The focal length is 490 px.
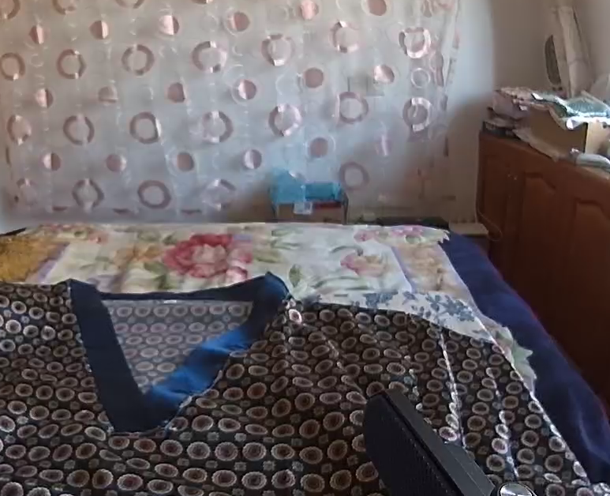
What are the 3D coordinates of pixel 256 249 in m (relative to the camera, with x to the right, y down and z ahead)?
(-0.141, 0.003, 1.395)

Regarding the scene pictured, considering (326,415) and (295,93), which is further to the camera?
(295,93)

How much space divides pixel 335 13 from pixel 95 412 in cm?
203.7

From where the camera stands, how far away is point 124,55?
76.76 inches

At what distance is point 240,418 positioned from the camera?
13.44 inches

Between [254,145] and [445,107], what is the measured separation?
0.919 meters

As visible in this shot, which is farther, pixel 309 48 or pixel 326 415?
pixel 309 48

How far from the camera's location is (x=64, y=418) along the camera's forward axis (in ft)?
1.075

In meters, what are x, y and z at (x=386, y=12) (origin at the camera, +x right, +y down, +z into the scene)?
(0.420, -1.028, 1.989)

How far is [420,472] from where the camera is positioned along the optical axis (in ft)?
0.285

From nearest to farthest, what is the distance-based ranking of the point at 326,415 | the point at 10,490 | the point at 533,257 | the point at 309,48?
1. the point at 10,490
2. the point at 326,415
3. the point at 533,257
4. the point at 309,48

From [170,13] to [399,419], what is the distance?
218.2 cm

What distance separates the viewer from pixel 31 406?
330 mm

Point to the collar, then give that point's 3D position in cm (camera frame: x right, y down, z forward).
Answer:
[146,358], at (-14.2, 10.2, 42.0)

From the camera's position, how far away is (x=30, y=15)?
1816mm

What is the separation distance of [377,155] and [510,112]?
25.91 inches

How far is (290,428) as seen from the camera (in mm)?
332

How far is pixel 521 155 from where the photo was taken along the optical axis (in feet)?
6.078
